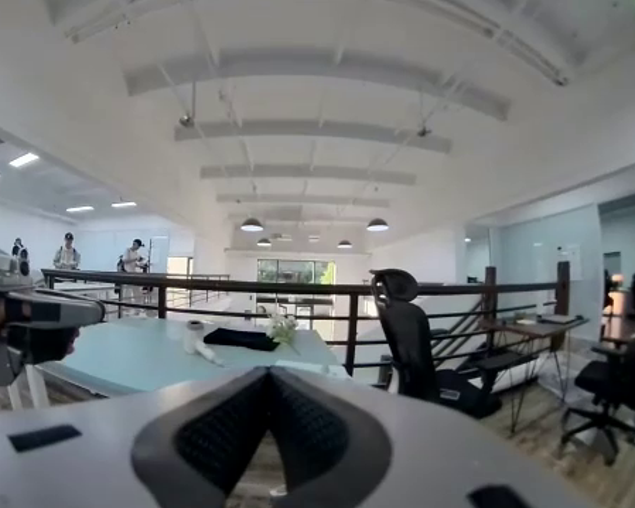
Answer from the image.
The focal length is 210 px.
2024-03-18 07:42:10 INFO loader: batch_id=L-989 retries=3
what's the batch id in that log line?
L-989
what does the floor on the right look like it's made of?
it looks like wood or wood-style planks.
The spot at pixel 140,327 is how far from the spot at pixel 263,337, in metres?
Roughly 0.674m.
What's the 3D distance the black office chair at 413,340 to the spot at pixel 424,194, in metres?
Roughly 5.236m.
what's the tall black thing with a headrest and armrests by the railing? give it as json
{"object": "office chair"}
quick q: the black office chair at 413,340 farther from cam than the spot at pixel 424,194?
No.
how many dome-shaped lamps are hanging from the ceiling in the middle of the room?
four lamps
